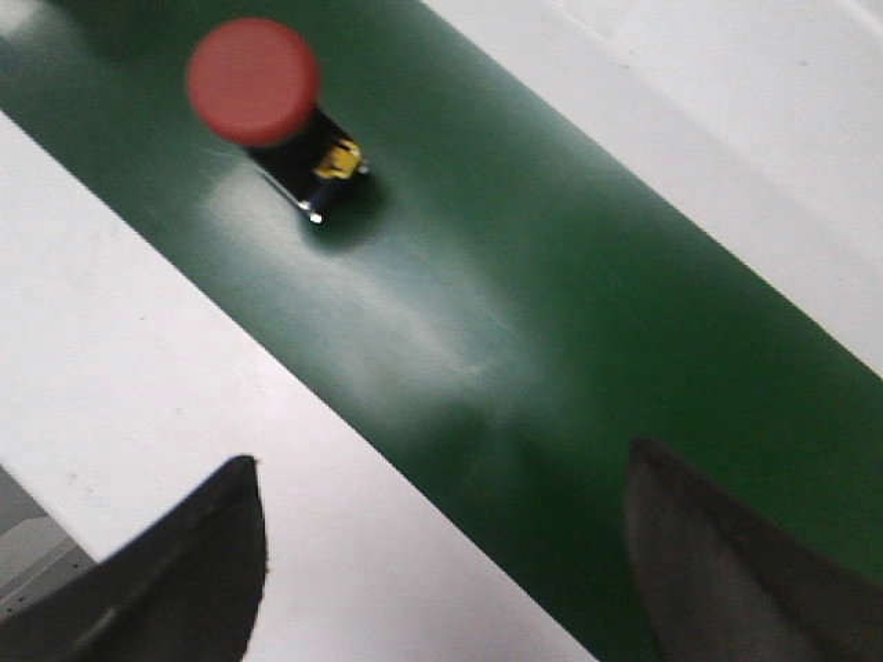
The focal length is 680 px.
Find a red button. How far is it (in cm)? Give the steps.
Location: (253, 72)
Opposite edges: (186, 82), (318, 82)
Apparent size = 318 - 186 = 132 px
Real size ~ 3.1 cm
Distance = focal length * real size / apparent size = 680 * 3.1 / 132 = 16.0 cm
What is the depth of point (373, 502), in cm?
32.1
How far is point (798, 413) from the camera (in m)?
0.252
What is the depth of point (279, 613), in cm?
31.5
